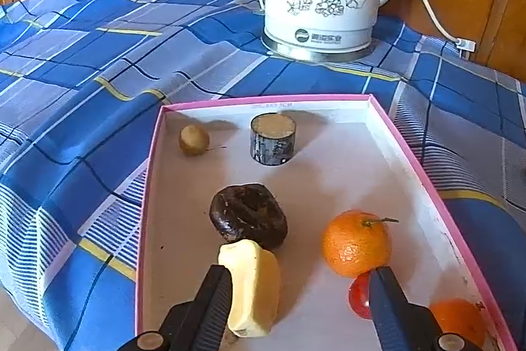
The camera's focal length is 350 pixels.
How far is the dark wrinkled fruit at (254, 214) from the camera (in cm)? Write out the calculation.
Real size ≈ 4.7 cm
Opposite edges: (209, 207), (286, 220)
Size in pixels = √((286 - 209)² + (220 - 207)²) = 78 px
Depth = focal length · real size / size in pixels = 350 · 4.7 / 78 = 21.1 cm
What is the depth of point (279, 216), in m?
0.213
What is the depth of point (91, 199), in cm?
22.8
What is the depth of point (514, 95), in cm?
43.4
